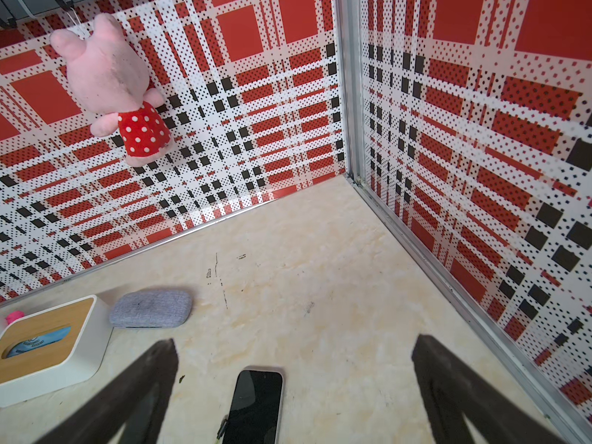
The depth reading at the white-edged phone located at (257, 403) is 33.9 cm.
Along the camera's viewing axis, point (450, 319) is 36.6 cm out.
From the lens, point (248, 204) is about 69.6 cm away.
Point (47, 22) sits 37.4 cm from the camera.
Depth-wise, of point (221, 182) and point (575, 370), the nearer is point (575, 370).
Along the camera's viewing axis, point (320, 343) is 38.2 cm out.
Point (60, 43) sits 33.2 cm from the camera.
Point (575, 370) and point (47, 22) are 85.1 cm apart.
